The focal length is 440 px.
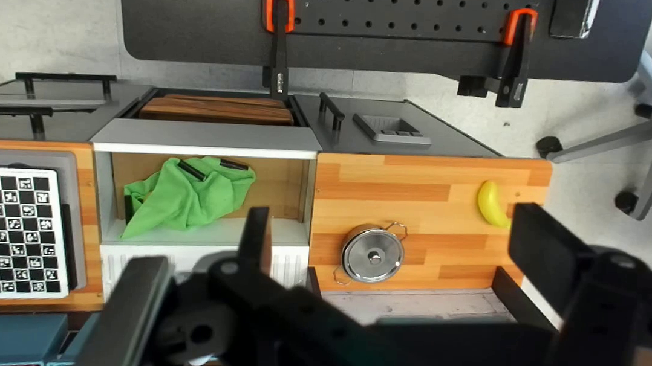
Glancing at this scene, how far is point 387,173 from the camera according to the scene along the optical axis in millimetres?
693

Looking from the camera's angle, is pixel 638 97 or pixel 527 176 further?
pixel 638 97

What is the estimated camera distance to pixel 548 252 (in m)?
0.138

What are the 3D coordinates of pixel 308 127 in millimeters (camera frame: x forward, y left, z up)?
(808, 33, 101)

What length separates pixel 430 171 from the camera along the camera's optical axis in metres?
0.701

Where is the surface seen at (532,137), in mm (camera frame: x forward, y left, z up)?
(1318, -608, 135)

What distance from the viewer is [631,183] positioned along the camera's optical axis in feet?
4.651

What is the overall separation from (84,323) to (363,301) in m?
0.445

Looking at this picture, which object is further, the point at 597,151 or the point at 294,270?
the point at 597,151

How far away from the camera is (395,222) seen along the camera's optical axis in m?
0.725

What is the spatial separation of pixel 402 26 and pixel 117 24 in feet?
2.776

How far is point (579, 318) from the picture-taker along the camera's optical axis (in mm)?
90

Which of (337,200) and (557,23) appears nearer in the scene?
(557,23)

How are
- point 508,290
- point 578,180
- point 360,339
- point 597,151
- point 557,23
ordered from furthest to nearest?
point 578,180
point 597,151
point 508,290
point 557,23
point 360,339

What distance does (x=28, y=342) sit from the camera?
62.9cm

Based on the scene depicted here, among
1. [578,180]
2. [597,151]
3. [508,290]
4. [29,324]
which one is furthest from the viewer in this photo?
[578,180]

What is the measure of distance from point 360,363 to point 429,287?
74.4cm

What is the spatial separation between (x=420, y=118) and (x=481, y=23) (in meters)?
0.485

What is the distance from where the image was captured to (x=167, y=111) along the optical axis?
0.839 meters

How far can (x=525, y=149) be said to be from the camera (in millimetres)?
1327

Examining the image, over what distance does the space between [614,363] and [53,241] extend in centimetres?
69.7

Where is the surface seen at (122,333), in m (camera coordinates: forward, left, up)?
(0.089, 0.041, -0.030)

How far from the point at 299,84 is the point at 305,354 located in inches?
44.72
